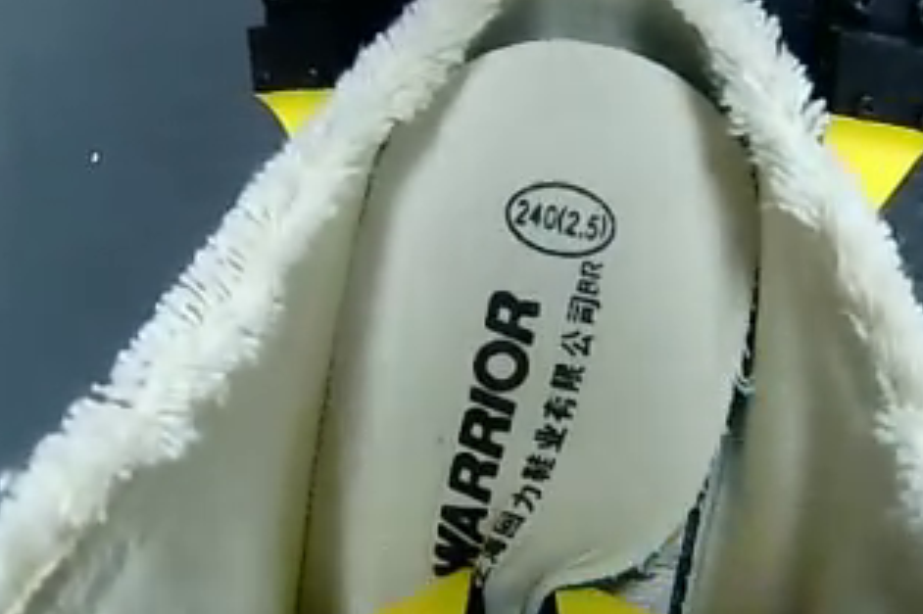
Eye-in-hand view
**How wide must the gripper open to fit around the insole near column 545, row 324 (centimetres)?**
6.4

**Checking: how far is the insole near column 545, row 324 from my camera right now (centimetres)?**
9.8

